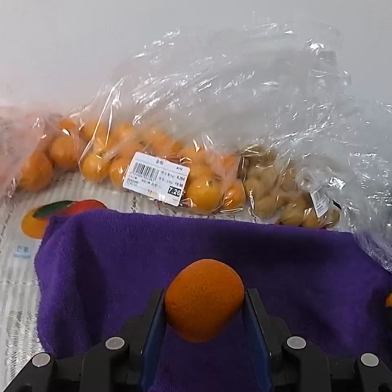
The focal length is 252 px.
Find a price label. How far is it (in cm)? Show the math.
Pixel: (160, 169)
Endpoints: (149, 198), (162, 158)
Size in the image = √((162 − 149)² + (198 − 158)²) = 42 px
Real size ≈ 3.9 cm
Depth = focal length × real size / size in the image = 252 × 3.9 / 42 = 23.4 cm
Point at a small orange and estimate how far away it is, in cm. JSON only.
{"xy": [205, 306], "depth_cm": 10.7}
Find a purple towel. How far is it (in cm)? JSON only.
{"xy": [135, 267], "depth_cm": 18.2}
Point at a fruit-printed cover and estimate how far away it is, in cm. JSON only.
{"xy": [5, 259], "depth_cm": 16.3}
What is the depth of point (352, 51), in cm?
23.2
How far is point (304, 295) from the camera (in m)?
0.211
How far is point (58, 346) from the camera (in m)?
0.114
